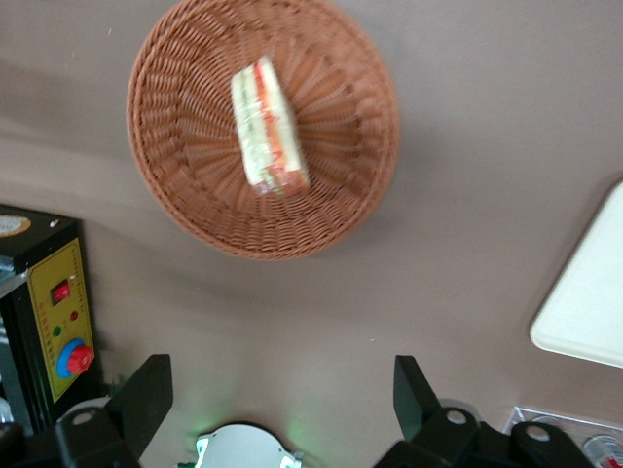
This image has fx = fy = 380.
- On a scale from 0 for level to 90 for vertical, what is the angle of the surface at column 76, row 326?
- 87 deg
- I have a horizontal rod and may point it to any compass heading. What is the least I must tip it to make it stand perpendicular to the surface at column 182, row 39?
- 29 deg
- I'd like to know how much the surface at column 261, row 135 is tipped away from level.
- 50 deg
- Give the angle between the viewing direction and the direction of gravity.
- 26 deg
